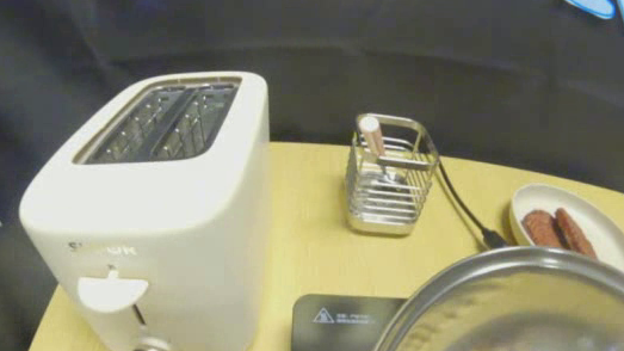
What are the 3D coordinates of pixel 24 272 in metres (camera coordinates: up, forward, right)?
(-0.170, 0.568, -0.559)

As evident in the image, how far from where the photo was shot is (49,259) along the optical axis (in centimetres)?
16.6

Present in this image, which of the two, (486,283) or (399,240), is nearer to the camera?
(486,283)

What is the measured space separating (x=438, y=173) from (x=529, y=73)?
25.4 cm

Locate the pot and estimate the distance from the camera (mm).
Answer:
(568, 324), 220 mm

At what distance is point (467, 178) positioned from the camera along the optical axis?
54.6cm

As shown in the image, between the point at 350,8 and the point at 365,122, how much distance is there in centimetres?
27.6

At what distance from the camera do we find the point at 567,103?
54.7 centimetres

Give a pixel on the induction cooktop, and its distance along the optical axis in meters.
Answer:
(341, 330), 0.238 meters

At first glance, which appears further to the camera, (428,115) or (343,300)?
(428,115)

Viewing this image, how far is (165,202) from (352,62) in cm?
43.1

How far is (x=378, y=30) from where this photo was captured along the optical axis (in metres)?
0.496

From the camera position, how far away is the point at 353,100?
560 millimetres

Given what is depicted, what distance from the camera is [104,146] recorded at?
22.2 centimetres

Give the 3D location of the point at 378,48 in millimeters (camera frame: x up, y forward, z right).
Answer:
(211, 512, 94)

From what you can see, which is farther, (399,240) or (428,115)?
(428,115)

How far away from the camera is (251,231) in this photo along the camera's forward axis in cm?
22.7

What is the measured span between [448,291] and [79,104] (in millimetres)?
575

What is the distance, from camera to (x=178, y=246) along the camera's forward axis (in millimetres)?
163
